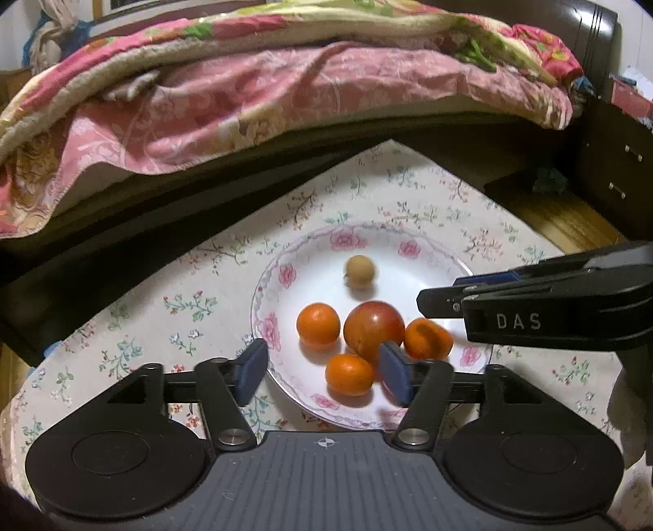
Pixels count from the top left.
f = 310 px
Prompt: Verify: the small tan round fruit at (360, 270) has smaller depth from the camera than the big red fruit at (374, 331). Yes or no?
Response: No.

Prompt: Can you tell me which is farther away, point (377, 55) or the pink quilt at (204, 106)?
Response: Point (377, 55).

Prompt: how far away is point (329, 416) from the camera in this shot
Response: 16.9 cm.

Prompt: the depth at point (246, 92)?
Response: 26.0 cm.

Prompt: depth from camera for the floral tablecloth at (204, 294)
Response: 26.3 cm.

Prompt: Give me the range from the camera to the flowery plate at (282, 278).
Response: 24.6 cm.

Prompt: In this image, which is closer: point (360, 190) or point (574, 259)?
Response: Point (574, 259).

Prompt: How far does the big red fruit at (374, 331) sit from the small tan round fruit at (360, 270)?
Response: 6.8 cm.

